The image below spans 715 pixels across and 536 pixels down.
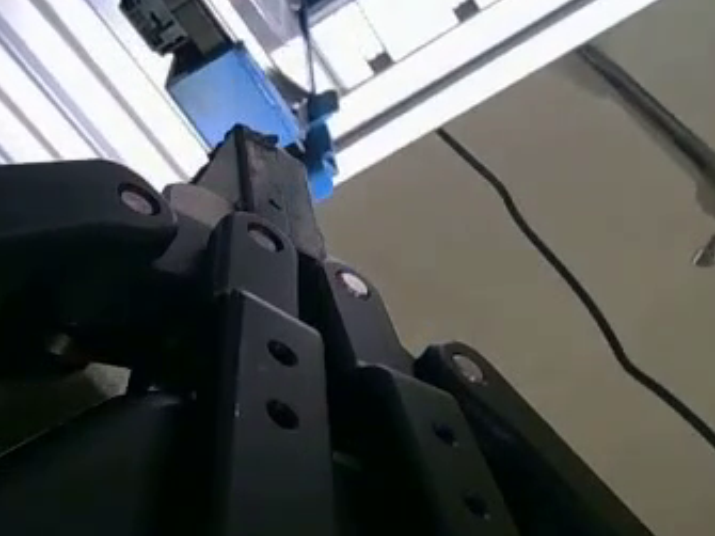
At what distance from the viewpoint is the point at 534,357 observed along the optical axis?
5.339 feet

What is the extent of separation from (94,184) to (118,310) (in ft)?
0.055

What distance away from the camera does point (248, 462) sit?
2.99 inches

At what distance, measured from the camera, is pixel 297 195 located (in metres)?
0.149

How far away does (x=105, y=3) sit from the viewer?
1.062 ft

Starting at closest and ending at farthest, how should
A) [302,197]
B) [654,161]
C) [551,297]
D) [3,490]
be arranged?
[3,490] < [302,197] < [654,161] < [551,297]

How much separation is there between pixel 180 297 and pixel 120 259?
0.036ft

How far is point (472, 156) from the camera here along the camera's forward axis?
1.339m

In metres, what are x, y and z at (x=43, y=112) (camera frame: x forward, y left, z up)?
(0.349, 0.136, 0.067)

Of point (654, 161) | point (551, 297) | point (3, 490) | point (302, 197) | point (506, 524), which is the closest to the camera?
point (3, 490)

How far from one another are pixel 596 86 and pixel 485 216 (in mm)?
265

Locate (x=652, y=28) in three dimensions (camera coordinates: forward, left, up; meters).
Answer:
(1.260, -0.416, 0.344)

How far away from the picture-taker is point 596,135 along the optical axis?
1354 mm

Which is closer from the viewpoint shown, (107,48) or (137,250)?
(137,250)

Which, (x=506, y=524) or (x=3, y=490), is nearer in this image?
(x=3, y=490)

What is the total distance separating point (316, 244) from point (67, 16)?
24.0 centimetres

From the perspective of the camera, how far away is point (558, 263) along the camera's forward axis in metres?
1.469

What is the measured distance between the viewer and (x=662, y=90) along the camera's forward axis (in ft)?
4.336

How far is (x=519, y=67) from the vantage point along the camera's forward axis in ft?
1.190

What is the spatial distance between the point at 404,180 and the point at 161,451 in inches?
50.62

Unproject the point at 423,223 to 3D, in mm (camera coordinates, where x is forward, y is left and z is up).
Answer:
(1412, -104, 75)

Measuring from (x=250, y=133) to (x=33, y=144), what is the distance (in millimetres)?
236

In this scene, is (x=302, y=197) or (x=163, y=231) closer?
(x=163, y=231)
